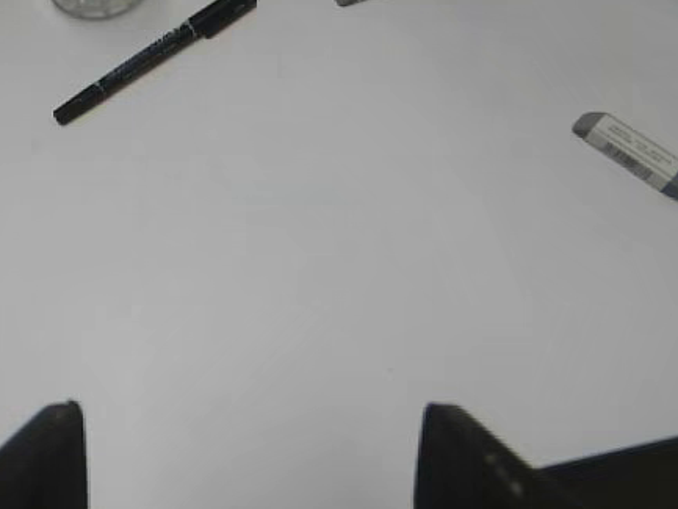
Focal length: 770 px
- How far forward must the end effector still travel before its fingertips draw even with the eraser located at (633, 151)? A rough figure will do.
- approx. 11 inches
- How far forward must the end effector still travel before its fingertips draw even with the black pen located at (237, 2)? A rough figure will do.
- approx. 14 inches
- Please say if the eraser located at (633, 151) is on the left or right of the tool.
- right
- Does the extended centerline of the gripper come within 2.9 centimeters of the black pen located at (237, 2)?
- no
